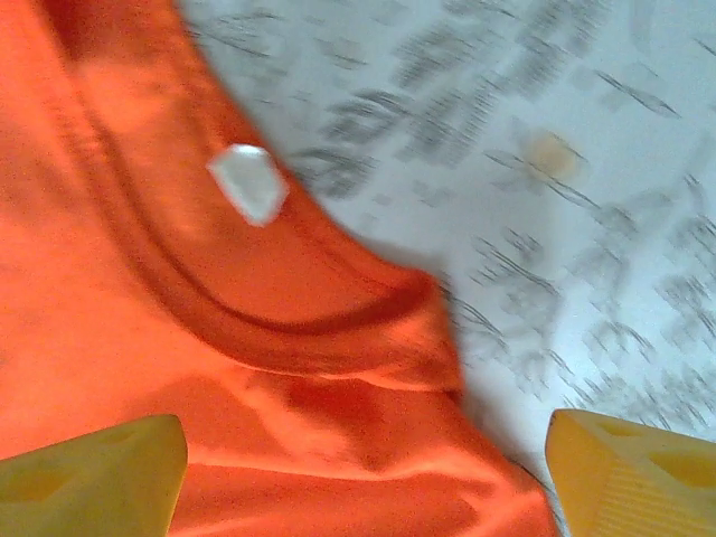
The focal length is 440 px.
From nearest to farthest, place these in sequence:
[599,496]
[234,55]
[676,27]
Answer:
[599,496] < [676,27] < [234,55]

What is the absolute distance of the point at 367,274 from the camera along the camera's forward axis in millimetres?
145

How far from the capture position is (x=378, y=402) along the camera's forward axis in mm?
146

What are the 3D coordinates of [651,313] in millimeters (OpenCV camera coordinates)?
(85, 13, 126)

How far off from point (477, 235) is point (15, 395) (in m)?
0.22

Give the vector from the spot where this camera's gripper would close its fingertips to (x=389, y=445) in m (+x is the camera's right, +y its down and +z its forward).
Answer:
(0.008, 0.022, 0.049)

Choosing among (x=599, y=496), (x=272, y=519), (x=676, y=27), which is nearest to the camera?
(x=599, y=496)

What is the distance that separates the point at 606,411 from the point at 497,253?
0.06m

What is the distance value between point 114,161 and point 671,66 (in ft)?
0.59

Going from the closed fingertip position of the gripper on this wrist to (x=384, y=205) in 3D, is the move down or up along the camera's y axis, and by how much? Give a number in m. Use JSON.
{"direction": "up", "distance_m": 0.056}

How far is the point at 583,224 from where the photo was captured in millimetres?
126

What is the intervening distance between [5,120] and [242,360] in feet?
0.45

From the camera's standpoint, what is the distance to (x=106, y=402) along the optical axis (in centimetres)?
18.4

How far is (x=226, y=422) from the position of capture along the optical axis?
6.44 inches

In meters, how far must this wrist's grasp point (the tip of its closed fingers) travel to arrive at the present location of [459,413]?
0.06

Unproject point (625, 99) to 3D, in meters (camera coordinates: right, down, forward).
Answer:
(0.072, -0.046, 0.118)

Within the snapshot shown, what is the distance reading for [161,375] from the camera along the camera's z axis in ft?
0.57

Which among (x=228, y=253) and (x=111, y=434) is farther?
(x=228, y=253)

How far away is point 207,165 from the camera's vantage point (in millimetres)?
154

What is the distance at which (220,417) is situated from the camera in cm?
16.5

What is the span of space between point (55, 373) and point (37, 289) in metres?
0.04

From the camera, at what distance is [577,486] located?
0.272 feet

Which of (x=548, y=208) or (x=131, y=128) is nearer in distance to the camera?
(x=548, y=208)

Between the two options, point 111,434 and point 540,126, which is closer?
point 111,434

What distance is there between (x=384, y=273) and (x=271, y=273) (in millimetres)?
40

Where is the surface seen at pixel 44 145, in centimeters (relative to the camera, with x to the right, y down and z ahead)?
(-12.5, -4.8, 17.0)

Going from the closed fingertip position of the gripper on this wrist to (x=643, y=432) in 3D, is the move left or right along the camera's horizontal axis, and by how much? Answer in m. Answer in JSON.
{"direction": "right", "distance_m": 0.049}
